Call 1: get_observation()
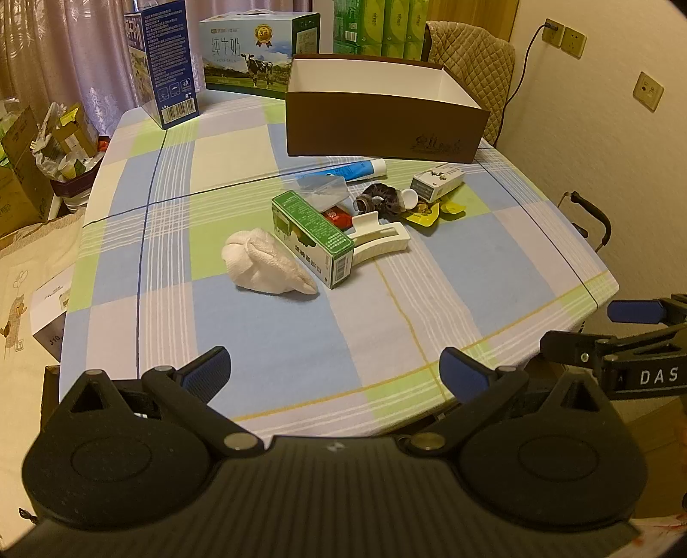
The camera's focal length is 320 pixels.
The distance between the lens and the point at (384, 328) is 329 millimetres.
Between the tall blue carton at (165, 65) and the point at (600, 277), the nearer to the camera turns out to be the point at (600, 277).
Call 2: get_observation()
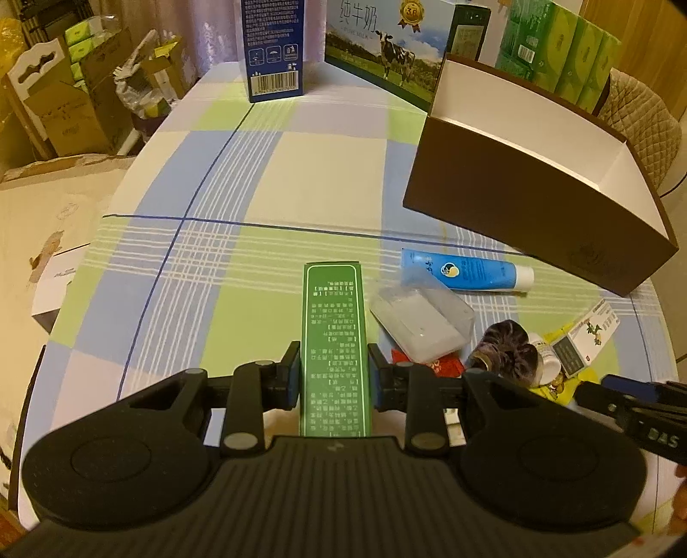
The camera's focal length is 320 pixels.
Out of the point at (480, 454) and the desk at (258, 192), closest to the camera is the point at (480, 454).
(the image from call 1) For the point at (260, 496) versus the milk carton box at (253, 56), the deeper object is the milk carton box at (253, 56).
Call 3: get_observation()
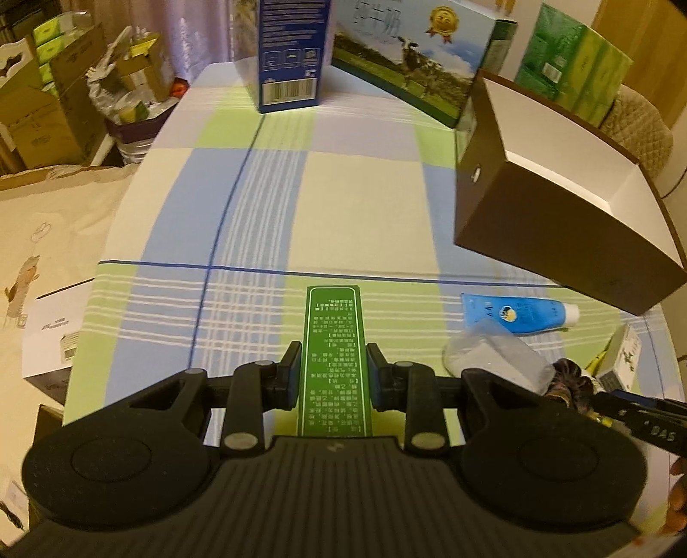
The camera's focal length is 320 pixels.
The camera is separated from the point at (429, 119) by 458 millimetres.
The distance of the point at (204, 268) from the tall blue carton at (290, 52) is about 295 millimetres.
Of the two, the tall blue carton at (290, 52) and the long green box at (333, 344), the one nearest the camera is the long green box.
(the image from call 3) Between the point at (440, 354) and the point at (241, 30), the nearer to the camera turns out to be the point at (440, 354).
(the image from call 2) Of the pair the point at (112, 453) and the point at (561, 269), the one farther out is the point at (561, 269).
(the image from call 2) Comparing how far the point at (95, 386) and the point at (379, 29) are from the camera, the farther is the point at (379, 29).
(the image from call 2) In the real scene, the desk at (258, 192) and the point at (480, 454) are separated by 350 millimetres, point to point.
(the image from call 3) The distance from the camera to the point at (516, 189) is 243 millimetres.
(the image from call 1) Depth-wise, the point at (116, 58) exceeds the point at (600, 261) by 606 millimetres.
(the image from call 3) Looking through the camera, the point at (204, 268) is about 279 millimetres away.
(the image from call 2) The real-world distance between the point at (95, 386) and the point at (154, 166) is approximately 297 millimetres.
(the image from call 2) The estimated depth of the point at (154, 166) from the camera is 376 millimetres.
